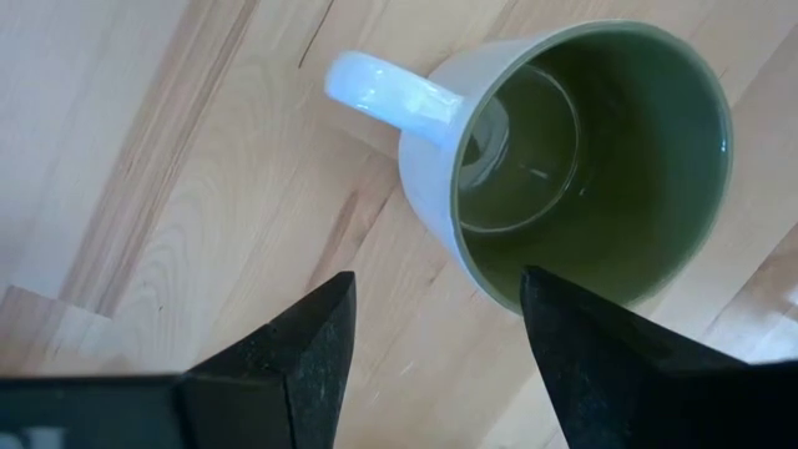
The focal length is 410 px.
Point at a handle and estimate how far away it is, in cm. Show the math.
Position in the image: (369, 85)
Edge pixels: (380, 120), (403, 69)
Size in the image = sqrt((403 - 380)**2 + (120 - 69)**2) = 56 px
Real size ~ 1.6 cm
Depth = focal length * real size / size in the image = 410 * 1.6 / 56 = 11.7 cm
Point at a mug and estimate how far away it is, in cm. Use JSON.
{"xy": [564, 125], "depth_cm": 20.0}
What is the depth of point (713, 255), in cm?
25.3
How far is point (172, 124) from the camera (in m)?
0.182
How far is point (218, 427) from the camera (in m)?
0.042
